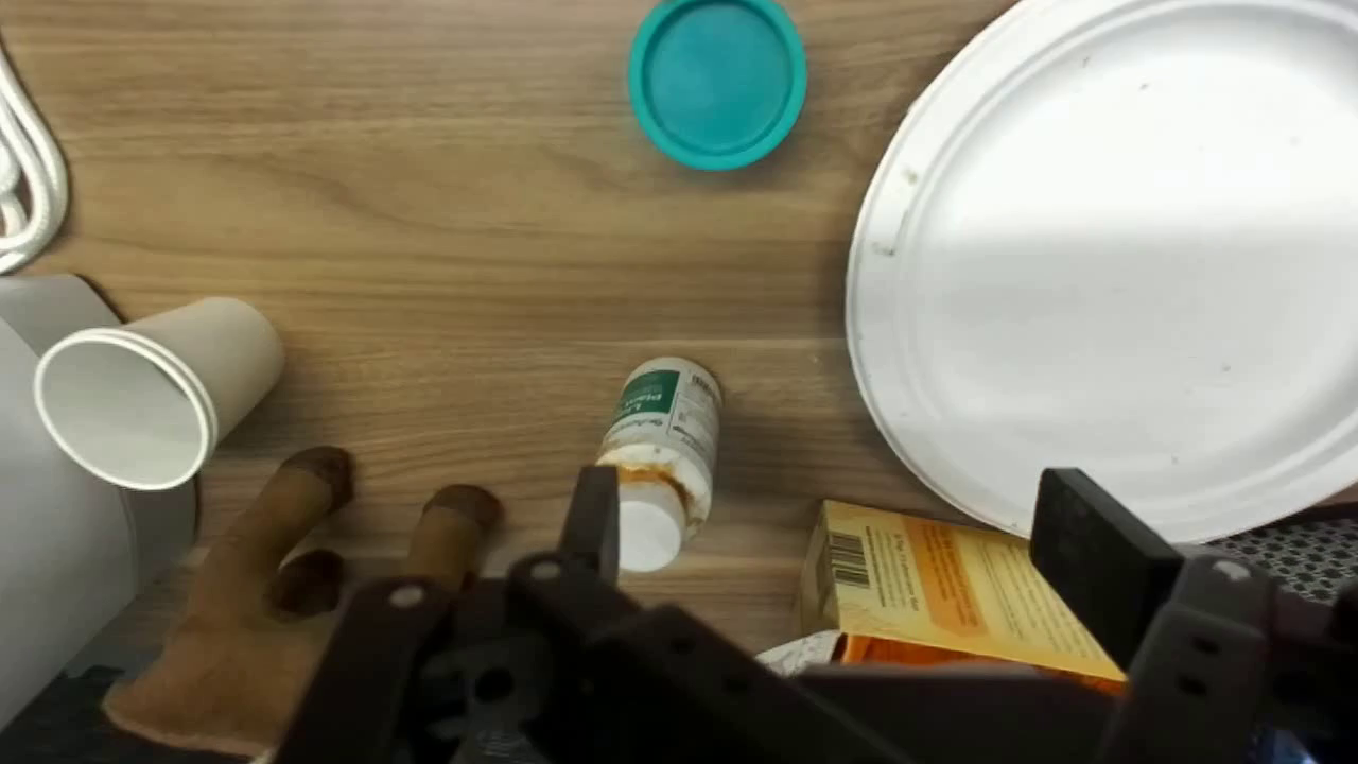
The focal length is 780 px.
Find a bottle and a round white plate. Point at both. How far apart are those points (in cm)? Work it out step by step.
Bottle: pixel (658, 447), depth ≈ 24.5 cm
Round white plate: pixel (1106, 261), depth ≈ 28.2 cm
Gap across the image ≈ 17.3 cm
Depth gap = 28.2 − 24.5 = 3.7 cm
Distance = √(gap across the image² + depth gap²) = √(17.3² + 3.7²) = 17.7 cm
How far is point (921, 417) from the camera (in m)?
0.29
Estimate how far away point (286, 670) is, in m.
0.26
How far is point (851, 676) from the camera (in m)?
0.10
